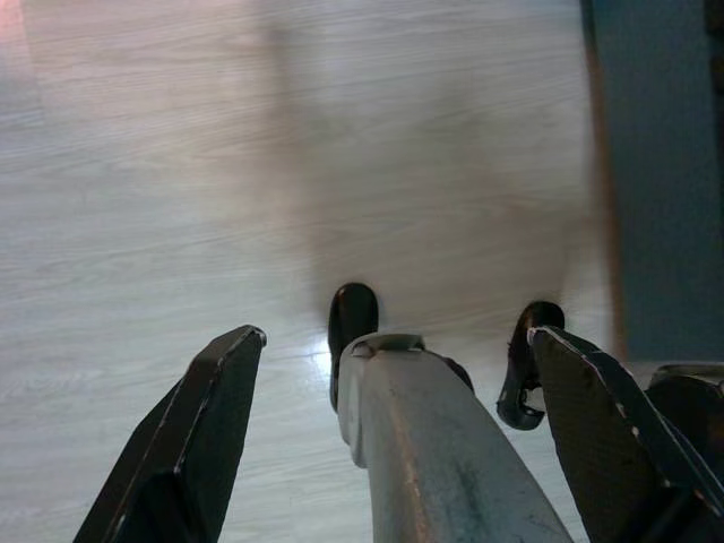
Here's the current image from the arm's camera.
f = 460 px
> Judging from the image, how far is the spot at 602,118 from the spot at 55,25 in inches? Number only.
30.0
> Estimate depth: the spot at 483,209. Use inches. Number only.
25.6
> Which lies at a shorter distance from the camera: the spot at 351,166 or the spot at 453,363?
spot at 453,363
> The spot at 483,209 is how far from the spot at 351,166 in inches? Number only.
7.7
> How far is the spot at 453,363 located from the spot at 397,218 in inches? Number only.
15.0
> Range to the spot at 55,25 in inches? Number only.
23.8
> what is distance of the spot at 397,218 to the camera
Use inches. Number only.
25.3
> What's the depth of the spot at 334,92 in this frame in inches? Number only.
24.9
